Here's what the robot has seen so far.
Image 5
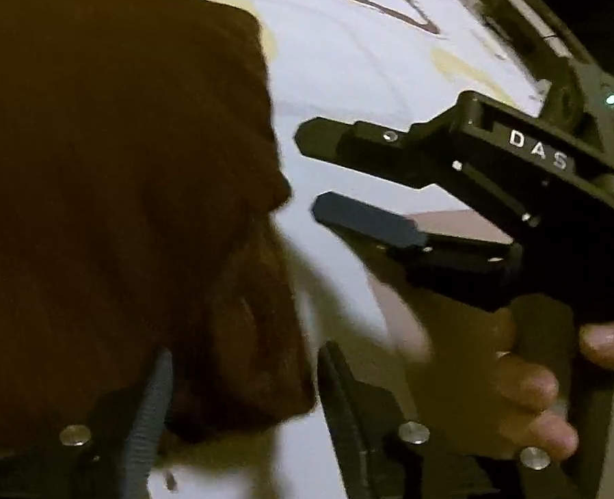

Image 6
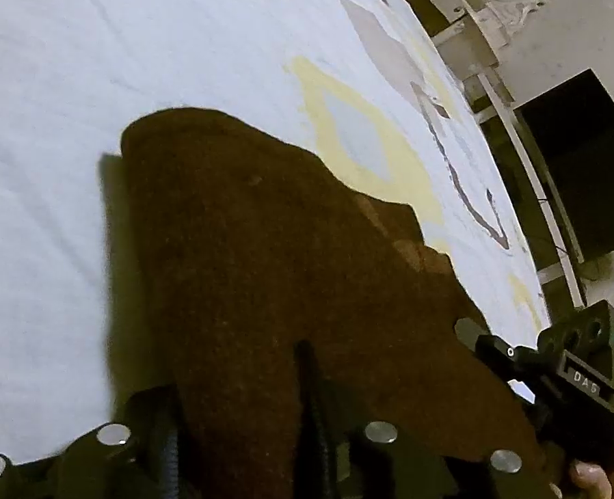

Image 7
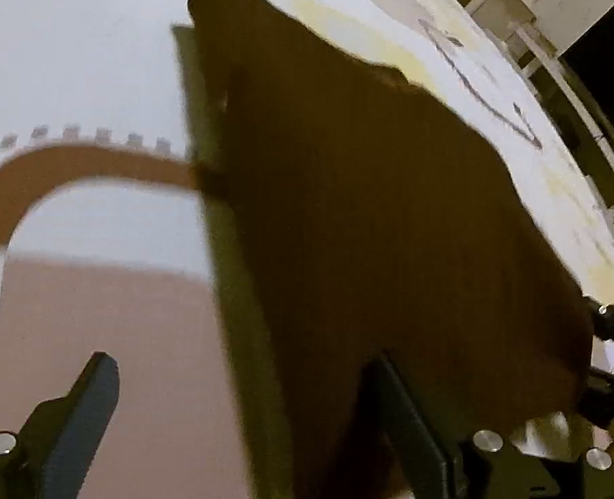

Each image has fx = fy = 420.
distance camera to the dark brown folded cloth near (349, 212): 13.8 cm
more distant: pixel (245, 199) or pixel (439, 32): Pixel (439, 32)
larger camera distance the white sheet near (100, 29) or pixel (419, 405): The white sheet near (100, 29)
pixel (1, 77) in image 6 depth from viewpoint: 7.4 cm
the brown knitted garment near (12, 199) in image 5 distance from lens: 9.7 cm
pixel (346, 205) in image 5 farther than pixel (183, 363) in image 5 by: 8.3 cm
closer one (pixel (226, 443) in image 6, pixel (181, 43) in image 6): Pixel (226, 443) in image 6
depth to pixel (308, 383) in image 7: 11.0 cm
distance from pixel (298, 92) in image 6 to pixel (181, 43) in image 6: 6.7 cm
